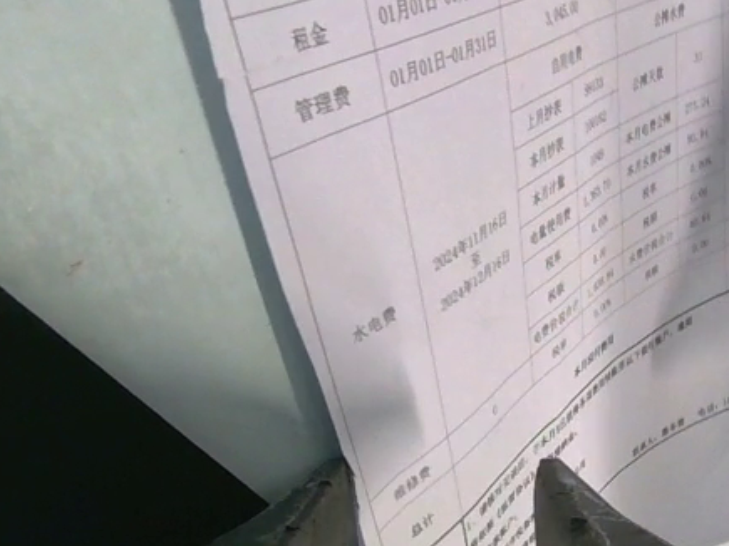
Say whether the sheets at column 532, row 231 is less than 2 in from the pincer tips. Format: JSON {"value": false}
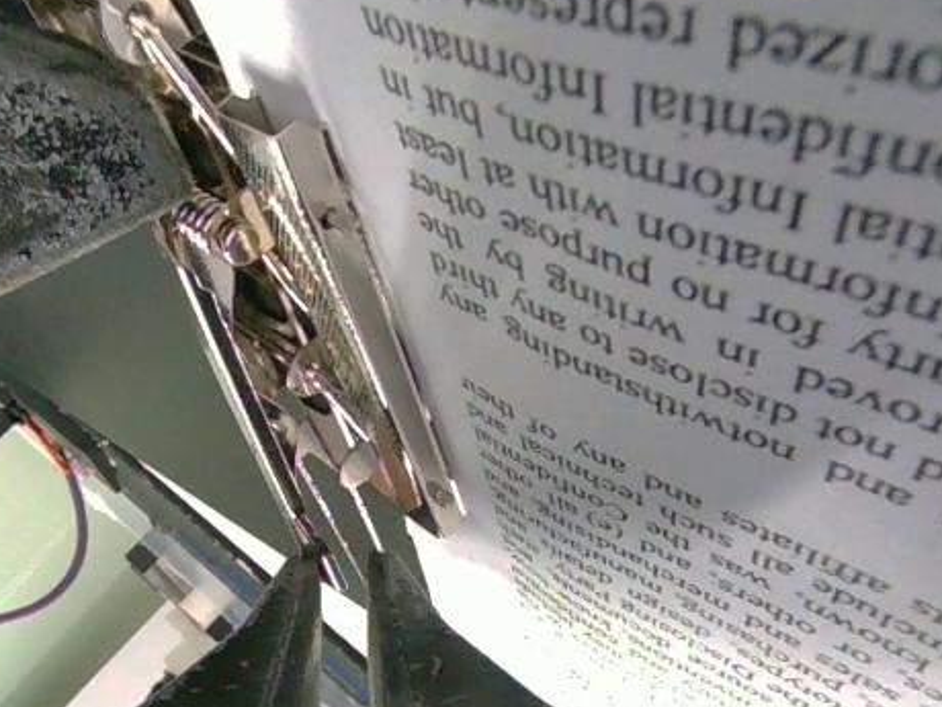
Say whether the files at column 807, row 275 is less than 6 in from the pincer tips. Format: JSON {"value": true}
